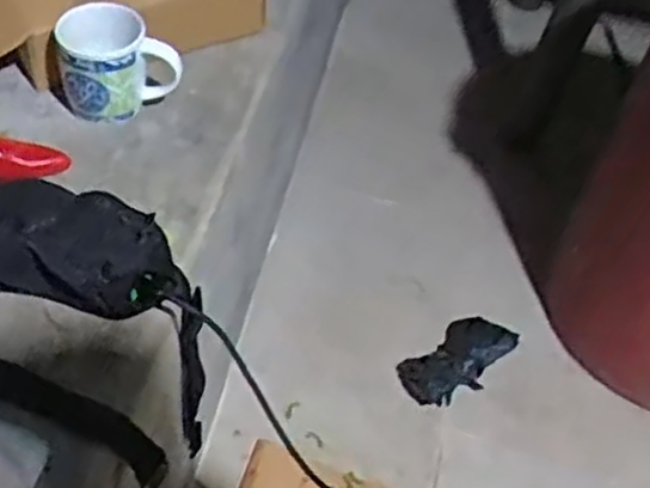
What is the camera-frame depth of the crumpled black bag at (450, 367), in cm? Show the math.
Edges: (412, 398), (504, 327)
Physical size parallel to the image plane ≈ 16.1 cm
Size in pixels = √((504 - 412)² + (398 - 327)²) = 116 px
Focal length ≈ 850 px
Depth = focal length × physical size / size in pixels = 850 × 16.1 / 116 = 118.0 cm
